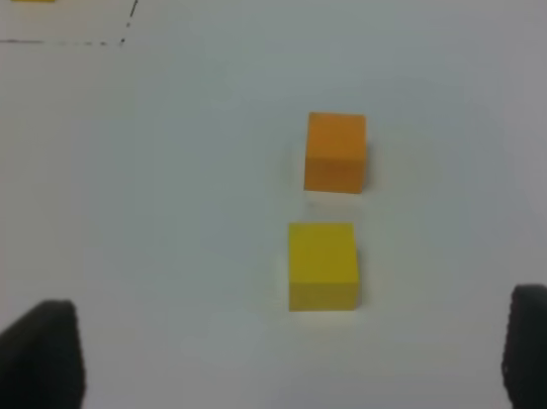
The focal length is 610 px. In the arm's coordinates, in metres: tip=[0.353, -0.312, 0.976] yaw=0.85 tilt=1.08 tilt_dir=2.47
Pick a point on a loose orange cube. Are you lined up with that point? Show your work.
Loose orange cube: pixel (335, 152)
Going straight down, the gripper lands: below the picture
Offset right in the picture ≈ 0.025 m
Offset up in the picture ≈ 0.211 m
Picture right, in the arm's axes = (cos(yaw), sin(yaw)) = (cos(0.85), sin(0.85)) = (0.660, 0.751)
Picture up, in the arm's axes = (-sin(yaw), cos(yaw)) = (-0.751, 0.660)
Move = offset right × picture right + offset up × picture up = 0.025 × (0.660, 0.751) + 0.211 × (-0.751, 0.660) = (-0.142, 0.158) m
Goal = tip + move = (0.353, -0.312) + (-0.142, 0.158) = (0.211, -0.154) m
Distance to move = √((-0.142)² + 0.158²) = 0.212 m
Lined up (within 0.02 m)? 0.212 ≥ 0.02, so no
